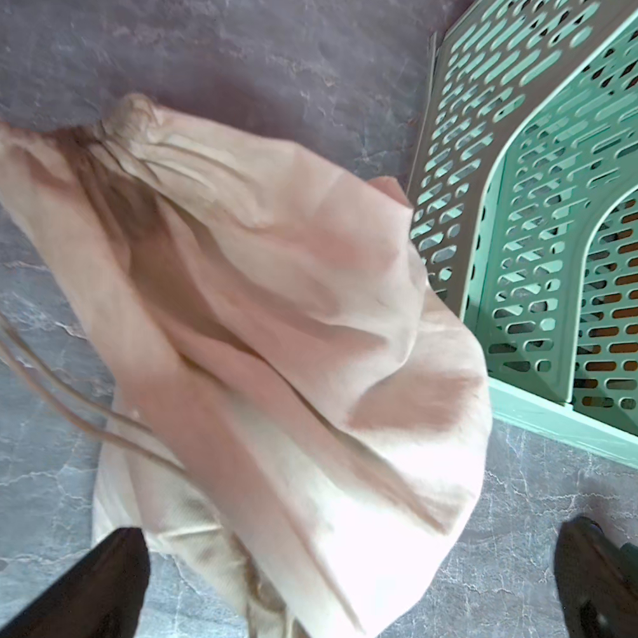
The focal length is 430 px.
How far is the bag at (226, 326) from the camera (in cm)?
12.5
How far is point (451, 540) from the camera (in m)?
0.141
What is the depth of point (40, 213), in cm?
11.0
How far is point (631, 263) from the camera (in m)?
0.315
